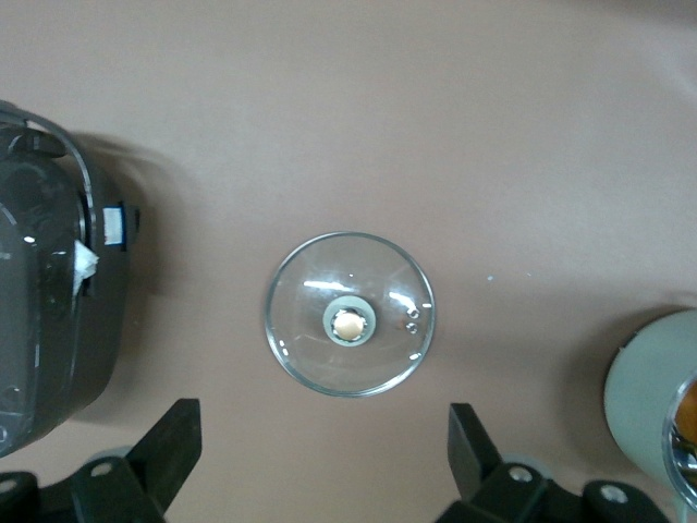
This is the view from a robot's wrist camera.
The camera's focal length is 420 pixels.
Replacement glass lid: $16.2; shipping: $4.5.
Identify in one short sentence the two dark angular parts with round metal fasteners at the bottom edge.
They are the fingers of the gripper.

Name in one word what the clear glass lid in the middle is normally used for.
Covering

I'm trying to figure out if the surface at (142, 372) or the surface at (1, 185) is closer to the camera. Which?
The surface at (1, 185).

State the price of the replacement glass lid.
It costs $16.2.

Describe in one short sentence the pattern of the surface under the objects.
It is a plain beige surface with no bold pattern.

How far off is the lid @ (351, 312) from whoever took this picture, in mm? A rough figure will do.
555mm.

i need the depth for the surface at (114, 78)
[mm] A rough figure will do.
577mm.

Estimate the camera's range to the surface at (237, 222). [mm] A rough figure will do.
596mm.

